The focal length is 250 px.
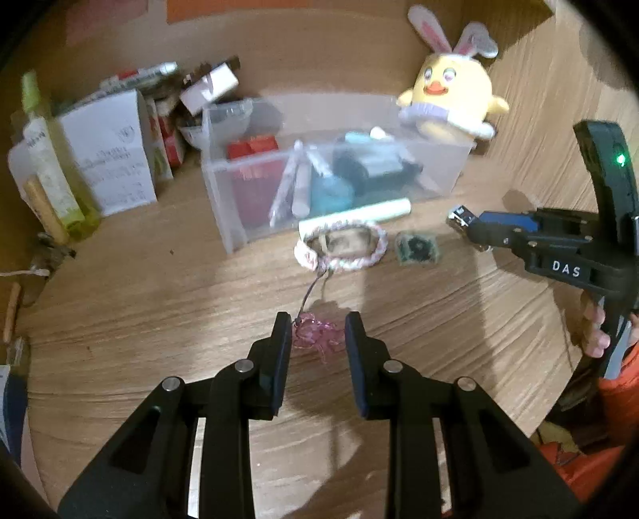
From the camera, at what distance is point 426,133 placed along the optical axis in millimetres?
271

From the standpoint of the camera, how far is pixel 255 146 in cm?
24.7

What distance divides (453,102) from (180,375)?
0.457 metres

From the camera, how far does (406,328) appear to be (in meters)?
0.154

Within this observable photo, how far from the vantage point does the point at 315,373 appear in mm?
133

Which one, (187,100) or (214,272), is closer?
(214,272)

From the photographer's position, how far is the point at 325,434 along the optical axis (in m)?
0.109

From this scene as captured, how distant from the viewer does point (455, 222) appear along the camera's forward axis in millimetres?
193

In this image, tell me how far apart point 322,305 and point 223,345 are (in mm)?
71

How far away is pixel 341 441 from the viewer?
0.107 metres

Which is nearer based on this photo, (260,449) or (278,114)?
(260,449)

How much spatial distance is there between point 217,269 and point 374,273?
11.9cm

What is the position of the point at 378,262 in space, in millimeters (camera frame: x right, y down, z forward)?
(47, 4, 189)

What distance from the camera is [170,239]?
195 mm

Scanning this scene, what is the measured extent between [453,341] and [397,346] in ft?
0.146

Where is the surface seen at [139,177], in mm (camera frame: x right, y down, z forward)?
(-196, -88, 204)

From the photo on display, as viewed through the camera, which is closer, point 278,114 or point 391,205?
point 391,205
